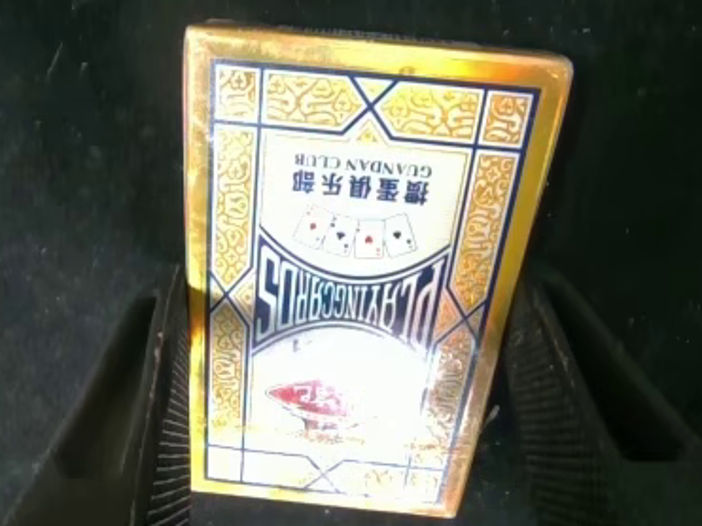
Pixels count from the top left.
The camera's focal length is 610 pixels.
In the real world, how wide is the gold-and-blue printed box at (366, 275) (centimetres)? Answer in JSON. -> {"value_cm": 6}
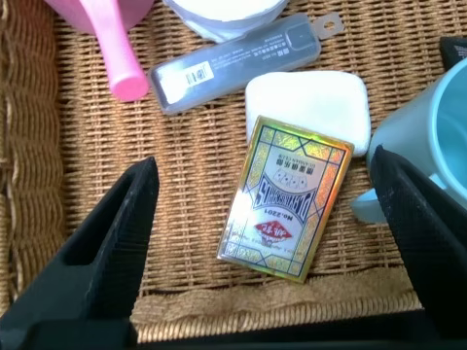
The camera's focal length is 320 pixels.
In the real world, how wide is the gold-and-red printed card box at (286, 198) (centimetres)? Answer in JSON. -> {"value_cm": 6}
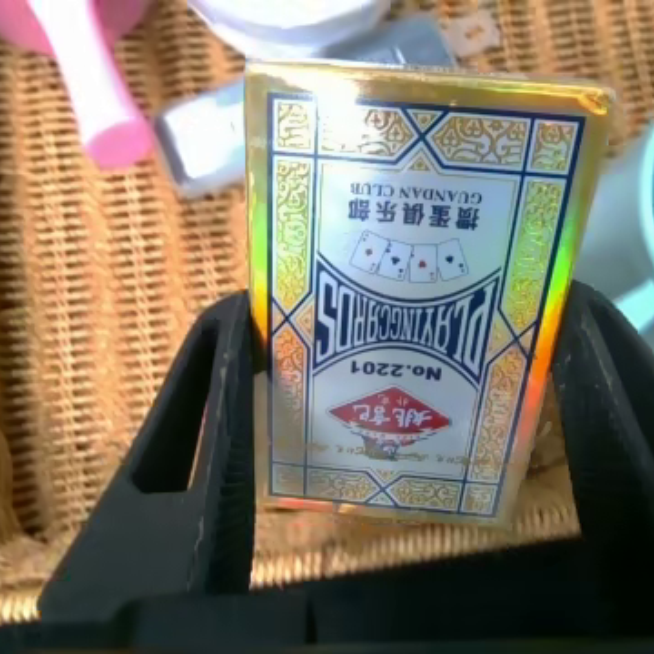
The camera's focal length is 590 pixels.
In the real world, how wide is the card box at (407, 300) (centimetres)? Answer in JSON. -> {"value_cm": 6}
